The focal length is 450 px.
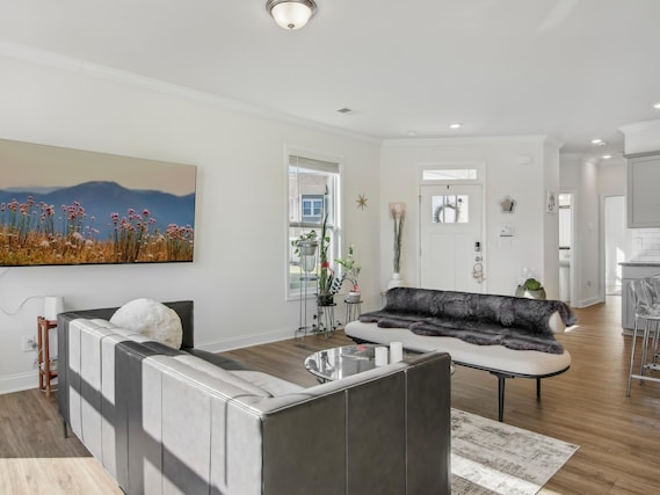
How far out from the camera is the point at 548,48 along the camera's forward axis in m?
3.55

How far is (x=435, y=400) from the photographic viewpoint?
174cm

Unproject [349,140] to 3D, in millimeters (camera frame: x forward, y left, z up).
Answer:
(6269, -274, 1488)

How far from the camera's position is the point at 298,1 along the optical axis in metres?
2.74

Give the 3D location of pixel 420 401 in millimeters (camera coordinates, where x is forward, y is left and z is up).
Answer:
(1653, -332, -567)

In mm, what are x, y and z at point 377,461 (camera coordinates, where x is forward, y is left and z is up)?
(1460, -154, -697)

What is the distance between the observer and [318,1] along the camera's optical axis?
111 inches

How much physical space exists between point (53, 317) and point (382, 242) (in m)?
4.48

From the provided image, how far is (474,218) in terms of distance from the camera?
6658mm

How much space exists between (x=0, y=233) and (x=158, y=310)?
155cm

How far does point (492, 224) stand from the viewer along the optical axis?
6618 mm

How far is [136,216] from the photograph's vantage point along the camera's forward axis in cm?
401

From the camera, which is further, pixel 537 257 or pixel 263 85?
pixel 537 257

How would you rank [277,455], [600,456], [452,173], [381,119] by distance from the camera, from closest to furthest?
1. [277,455]
2. [600,456]
3. [381,119]
4. [452,173]

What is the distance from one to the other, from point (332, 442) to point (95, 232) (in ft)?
10.6

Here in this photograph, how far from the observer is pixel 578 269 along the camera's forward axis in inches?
315

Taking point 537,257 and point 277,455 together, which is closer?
point 277,455

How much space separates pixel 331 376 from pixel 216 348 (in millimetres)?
2460

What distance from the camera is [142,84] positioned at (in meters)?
4.14

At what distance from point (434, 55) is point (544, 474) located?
10.0 feet

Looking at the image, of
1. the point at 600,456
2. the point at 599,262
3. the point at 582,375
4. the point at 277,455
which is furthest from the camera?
the point at 599,262

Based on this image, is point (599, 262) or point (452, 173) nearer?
point (452, 173)

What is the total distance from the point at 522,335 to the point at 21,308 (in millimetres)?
3890
